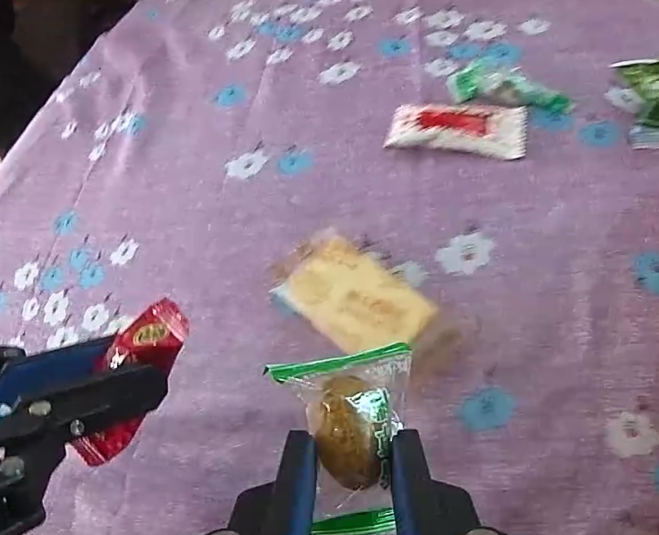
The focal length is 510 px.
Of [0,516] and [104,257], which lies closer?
[0,516]

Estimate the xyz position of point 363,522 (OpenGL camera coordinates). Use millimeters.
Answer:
(8, -63, -113)

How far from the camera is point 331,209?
0.264 m

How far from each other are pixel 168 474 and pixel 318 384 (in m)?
0.126

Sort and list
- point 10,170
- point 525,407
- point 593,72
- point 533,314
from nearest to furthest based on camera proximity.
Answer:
point 525,407, point 533,314, point 593,72, point 10,170

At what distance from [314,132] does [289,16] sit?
17.1cm

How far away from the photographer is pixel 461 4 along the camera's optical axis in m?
0.340

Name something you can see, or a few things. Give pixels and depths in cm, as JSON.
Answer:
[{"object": "green-edged cookie packet", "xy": [352, 432], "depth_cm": 11.4}]

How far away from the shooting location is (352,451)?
11.4cm

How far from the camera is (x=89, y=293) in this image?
0.290m

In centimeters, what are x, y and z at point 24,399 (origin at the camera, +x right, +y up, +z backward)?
(-9.4, -3.8, -13.0)

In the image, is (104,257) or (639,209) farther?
(104,257)

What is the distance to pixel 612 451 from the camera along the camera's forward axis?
0.512 ft

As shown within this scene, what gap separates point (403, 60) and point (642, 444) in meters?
0.271

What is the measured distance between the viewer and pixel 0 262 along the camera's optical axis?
0.345m

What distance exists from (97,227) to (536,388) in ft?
0.952

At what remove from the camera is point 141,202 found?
32.1 cm

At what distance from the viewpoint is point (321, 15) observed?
387mm
